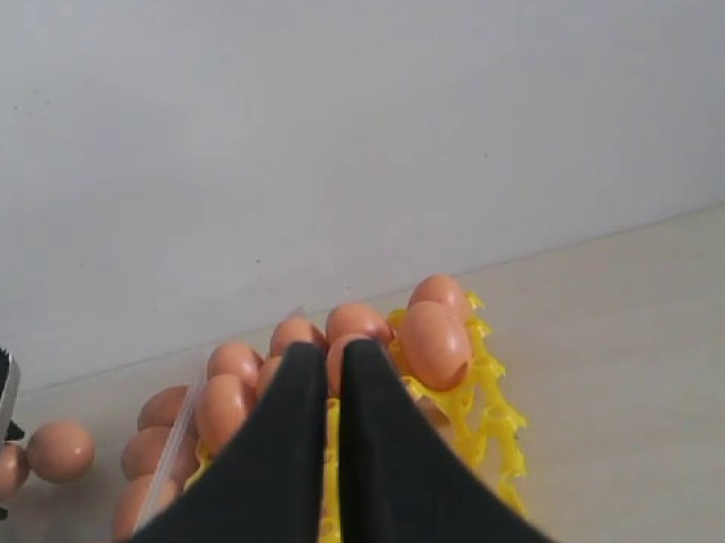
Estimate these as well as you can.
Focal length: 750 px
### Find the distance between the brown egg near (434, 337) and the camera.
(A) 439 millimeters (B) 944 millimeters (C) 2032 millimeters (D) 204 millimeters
(A)

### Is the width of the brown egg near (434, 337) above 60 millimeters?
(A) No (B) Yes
(A)

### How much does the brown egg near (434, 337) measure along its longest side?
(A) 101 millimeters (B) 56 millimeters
(B)

